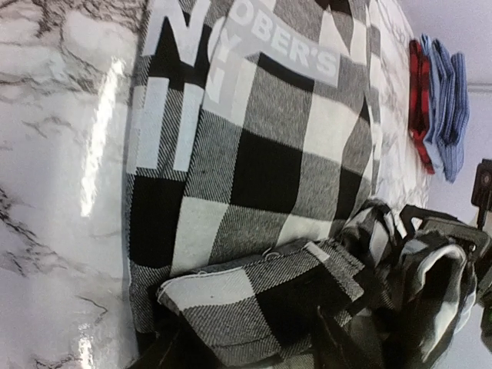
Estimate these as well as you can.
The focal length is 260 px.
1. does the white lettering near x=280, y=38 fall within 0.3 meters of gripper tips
yes
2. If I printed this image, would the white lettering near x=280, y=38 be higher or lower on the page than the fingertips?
higher
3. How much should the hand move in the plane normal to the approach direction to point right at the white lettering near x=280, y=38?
right by 0.015 meters; up by 0.110 meters
